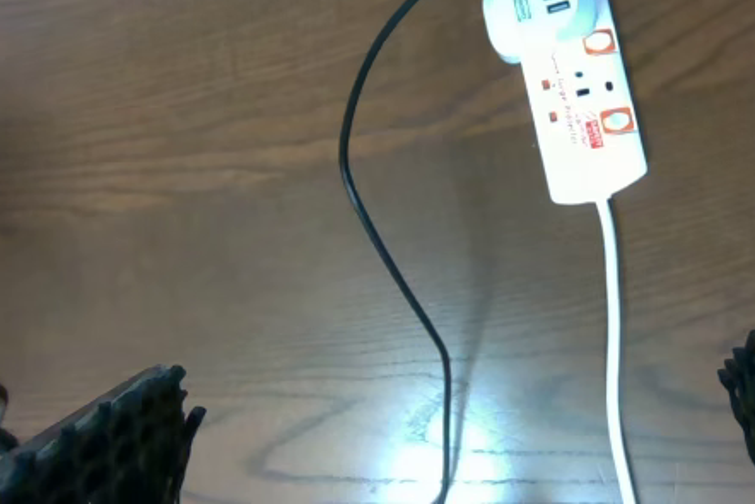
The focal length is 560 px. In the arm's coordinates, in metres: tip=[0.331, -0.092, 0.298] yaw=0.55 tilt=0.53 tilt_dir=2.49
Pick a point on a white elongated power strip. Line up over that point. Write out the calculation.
White elongated power strip: pixel (581, 77)
Spot straight below the gripper: (527, 268)
Error right in the picture ~ 0.037 m
Error up in the picture ~ 0.129 m
Picture right, in the arm's axes = (cos(yaw), sin(yaw)) = (cos(0.55), sin(0.55)) = (0.853, 0.523)
Picture up, in the arm's axes = (-sin(yaw), cos(yaw)) = (-0.523, 0.853)
Move = error right * picture right + error up * picture up = 0.037 * (0.853, 0.523) + 0.129 * (-0.523, 0.853) = (-0.036, 0.129) m
Goal = tip + move = (0.331, -0.092) + (-0.036, 0.129) = (0.295, 0.037) m
Distance to move = sqrt((-0.036)**2 + 0.129**2) = 0.134 m
Lined up to begin with (within 0.02 m)? 0.134 >= 0.02, so no
